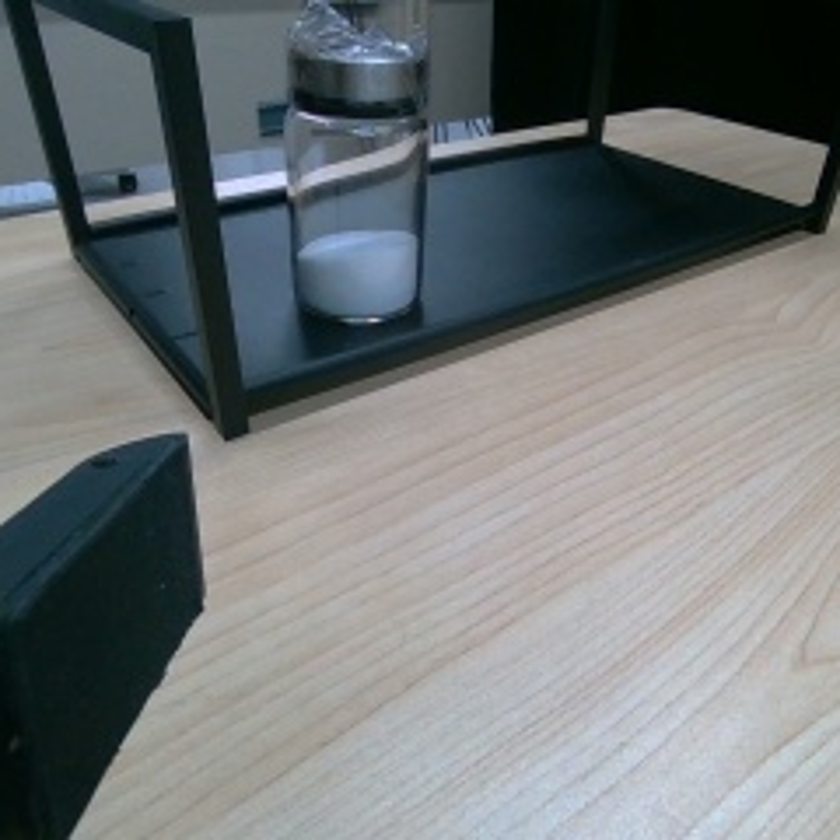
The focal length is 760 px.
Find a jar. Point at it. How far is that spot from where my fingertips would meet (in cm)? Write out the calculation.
Where the fingertips would meet: at (512, 471), depth ≈ 11.4 cm
Jar: at (358, 43), depth ≈ 28.3 cm
Forward = object depth − fingertip depth = 28.3 − 11.4 = 16.9 cm
Right of the fingertips ≈ -4.3 cm
Down from the fingertips ≈ -14.8 cm
Straight-line distance = √(forward² + right² + down²) = √(16.9² + (-4.3)² + (-14.8)²) = 22.9 cm
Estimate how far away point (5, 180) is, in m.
1.422
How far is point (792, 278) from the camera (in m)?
0.425
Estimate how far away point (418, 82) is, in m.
0.295
